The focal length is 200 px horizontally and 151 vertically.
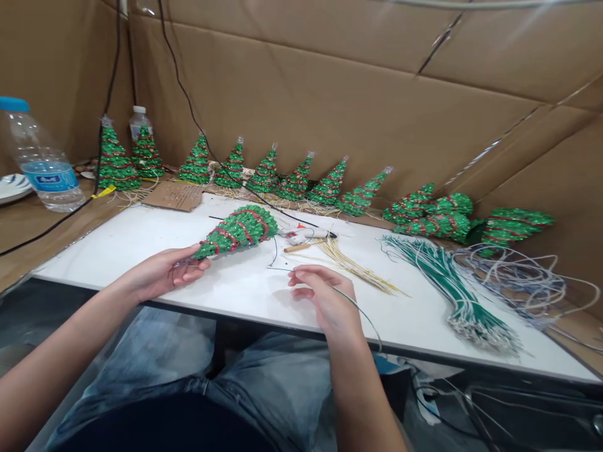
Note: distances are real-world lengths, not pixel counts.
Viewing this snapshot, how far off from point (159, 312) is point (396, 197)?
834mm

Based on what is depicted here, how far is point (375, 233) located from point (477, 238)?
35.8cm

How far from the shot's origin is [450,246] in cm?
71.4

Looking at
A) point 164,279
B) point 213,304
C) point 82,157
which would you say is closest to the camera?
point 164,279

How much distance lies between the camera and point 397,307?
38.7 centimetres

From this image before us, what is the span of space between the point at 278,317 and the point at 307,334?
5.8 centimetres

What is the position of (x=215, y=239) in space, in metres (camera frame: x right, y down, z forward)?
(-0.126, 0.028, 0.275)

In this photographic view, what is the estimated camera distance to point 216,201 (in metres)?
0.502

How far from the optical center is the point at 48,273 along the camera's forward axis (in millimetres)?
177

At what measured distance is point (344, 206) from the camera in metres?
0.689

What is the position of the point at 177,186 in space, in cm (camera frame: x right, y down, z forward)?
(-33.5, -14.8, 47.5)

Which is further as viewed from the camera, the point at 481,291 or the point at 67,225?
the point at 481,291

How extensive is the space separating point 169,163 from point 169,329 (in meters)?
0.661

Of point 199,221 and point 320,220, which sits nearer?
point 199,221

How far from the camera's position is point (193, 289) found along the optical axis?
24.9 cm

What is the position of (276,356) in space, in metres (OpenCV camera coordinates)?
(-0.051, 0.337, 0.393)

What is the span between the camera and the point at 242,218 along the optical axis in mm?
327

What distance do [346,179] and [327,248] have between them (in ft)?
1.318

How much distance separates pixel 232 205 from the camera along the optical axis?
0.510 meters

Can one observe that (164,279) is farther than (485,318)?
No

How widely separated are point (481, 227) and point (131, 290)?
91.9 centimetres

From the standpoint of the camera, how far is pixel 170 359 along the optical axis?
283 mm

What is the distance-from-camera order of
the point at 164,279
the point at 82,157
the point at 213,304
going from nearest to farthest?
1. the point at 164,279
2. the point at 213,304
3. the point at 82,157
